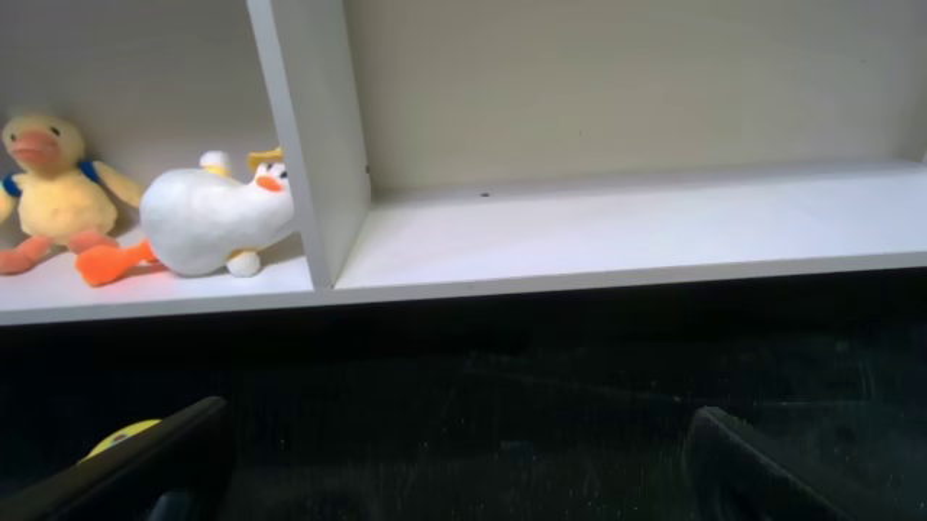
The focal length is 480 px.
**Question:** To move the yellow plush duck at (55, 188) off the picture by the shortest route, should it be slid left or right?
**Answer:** left

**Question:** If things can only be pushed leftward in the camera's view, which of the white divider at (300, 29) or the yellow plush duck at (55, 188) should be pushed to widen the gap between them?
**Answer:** the yellow plush duck

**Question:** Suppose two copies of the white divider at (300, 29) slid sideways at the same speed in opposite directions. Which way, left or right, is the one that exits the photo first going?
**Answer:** left

